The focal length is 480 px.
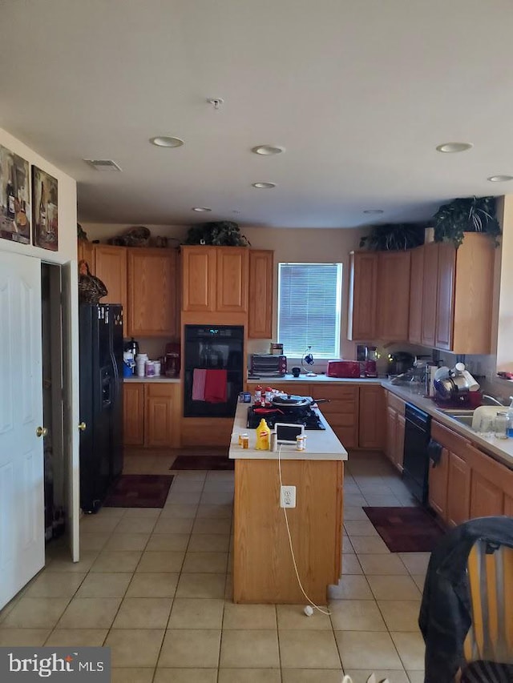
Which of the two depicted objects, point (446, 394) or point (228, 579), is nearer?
point (228, 579)

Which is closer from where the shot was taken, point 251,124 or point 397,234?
point 251,124

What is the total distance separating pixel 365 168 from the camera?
3.16m

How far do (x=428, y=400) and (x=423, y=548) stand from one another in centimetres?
131

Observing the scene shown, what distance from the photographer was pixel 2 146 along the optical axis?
8.27ft

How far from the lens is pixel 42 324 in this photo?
3.21 meters

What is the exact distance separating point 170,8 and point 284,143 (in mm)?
1282

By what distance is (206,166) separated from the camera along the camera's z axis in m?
3.17

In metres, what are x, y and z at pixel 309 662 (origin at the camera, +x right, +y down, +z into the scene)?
(0.25, 1.51, 2.23)

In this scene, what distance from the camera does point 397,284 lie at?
17.6ft

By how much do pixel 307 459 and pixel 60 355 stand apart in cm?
186

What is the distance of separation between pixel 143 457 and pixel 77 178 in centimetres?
297

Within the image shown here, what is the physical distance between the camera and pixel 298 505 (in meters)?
2.65

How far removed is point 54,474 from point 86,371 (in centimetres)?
79

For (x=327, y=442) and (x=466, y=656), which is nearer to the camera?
(x=466, y=656)

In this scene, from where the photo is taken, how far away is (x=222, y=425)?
5344 millimetres

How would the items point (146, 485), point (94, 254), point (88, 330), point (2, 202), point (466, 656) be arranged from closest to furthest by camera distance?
1. point (466, 656)
2. point (2, 202)
3. point (88, 330)
4. point (146, 485)
5. point (94, 254)

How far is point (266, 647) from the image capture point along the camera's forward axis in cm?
232

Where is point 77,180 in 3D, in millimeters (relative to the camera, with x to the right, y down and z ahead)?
(-1353, -1217, 3592)

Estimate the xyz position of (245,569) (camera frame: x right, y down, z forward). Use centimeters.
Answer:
(-6, 128, 266)

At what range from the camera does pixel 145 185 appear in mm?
3713

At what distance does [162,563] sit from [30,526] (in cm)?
85

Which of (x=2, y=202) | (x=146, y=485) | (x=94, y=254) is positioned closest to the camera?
(x=2, y=202)
